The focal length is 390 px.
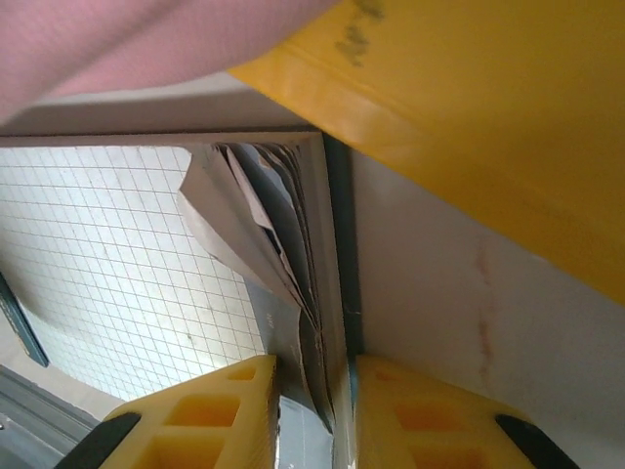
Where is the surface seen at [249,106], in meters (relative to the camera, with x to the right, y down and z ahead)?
(-0.012, -0.024, 0.073)

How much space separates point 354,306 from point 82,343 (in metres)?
0.106

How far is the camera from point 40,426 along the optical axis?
0.256 m

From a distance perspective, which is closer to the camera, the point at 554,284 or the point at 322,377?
the point at 554,284

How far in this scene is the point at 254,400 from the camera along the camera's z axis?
0.068 metres

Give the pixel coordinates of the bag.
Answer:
[117, 39]

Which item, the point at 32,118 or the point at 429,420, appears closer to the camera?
the point at 429,420

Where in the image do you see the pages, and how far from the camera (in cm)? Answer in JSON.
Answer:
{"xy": [245, 225], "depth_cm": 7.2}

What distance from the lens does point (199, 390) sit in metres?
0.072

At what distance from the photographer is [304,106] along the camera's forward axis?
59mm

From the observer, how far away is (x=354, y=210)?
0.072 meters

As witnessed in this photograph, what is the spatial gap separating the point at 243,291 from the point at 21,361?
199 mm

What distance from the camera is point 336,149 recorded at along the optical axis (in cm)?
6.8

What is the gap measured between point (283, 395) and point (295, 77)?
2.82 inches

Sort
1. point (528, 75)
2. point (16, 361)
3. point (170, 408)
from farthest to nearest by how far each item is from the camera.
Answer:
point (16, 361) → point (170, 408) → point (528, 75)

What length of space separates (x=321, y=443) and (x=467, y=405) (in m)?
0.043

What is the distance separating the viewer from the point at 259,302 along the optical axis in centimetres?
8.2

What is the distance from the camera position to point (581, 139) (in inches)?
1.78

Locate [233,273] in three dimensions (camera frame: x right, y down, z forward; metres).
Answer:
(-0.017, 0.008, 0.084)
